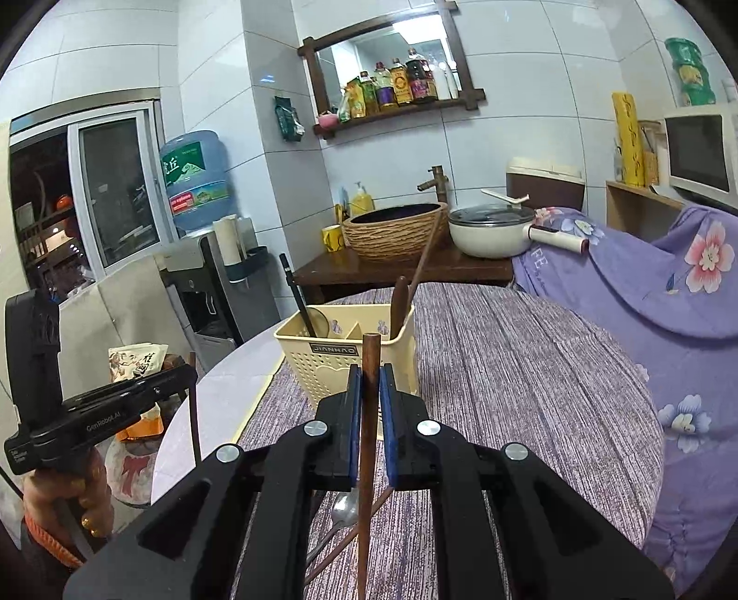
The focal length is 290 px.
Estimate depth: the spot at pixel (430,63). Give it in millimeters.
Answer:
824 mm
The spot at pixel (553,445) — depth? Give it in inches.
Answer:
9.6 in
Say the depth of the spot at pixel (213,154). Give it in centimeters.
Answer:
89.4 cm
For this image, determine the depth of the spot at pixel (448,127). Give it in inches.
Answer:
39.3 in
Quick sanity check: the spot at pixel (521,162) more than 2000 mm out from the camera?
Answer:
No
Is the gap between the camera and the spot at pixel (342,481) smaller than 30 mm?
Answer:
No
